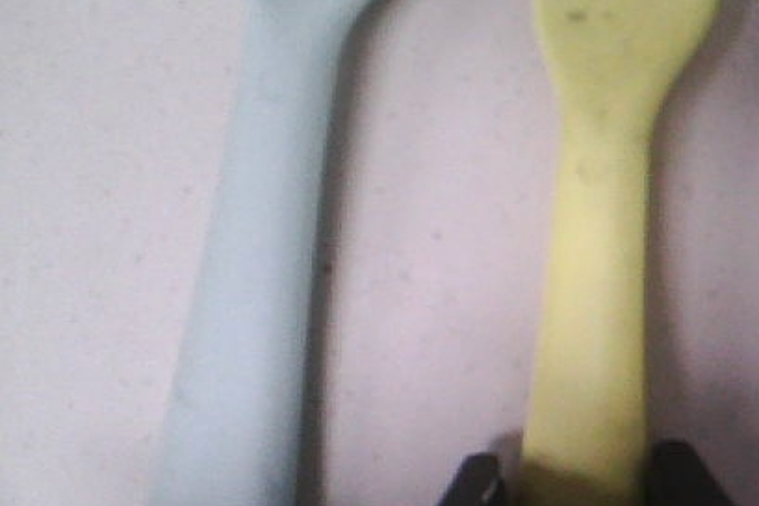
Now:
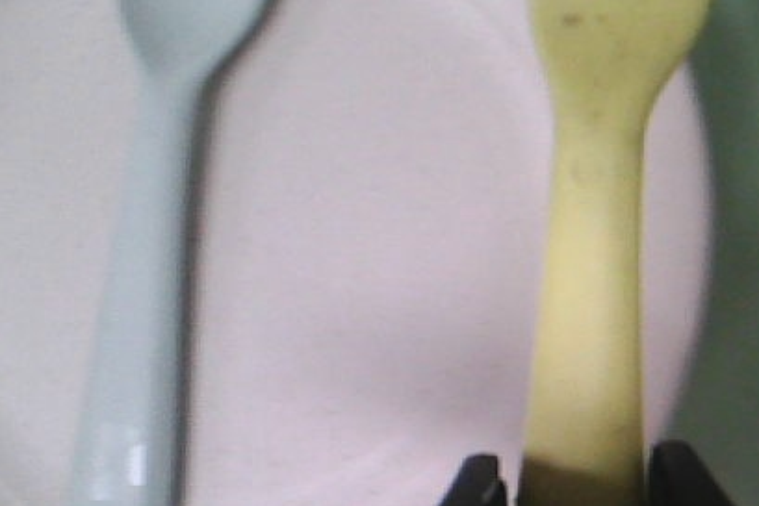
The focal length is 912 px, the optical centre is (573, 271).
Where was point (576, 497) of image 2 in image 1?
on the gripper
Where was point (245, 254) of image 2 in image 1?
[406, 293]
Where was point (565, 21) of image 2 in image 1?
moved
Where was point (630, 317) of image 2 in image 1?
moved
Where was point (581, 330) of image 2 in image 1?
moved
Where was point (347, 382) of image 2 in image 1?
out of view
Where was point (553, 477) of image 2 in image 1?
on the gripper
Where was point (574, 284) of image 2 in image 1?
moved
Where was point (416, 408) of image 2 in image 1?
out of view
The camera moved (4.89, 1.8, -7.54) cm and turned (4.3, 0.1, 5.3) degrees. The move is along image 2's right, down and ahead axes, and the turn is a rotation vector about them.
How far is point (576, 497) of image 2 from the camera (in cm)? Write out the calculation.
In image 1: it moves with the camera, so can't triangulate
Estimated depth ~ 10.0 cm
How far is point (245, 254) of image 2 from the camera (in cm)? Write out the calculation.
In image 1: (406, 293)
Lens distortion: small
With the camera's turn undone = (406, 293) rotated by (-4.3, -0.1, -5.3) degrees = (409, 377)
Shift in x = 409 - 245 = 164 px
Pixels from centre = 409 - 573 = -164 px
Depth = (focal length * move right - pixels from centre * move ahead) / shift = (912 * 4.89 - (-164) * (-7.54)) / 164 = (4459.68 - 1236.56) / 164 = 3223.12 / 164 = 19.7 cm
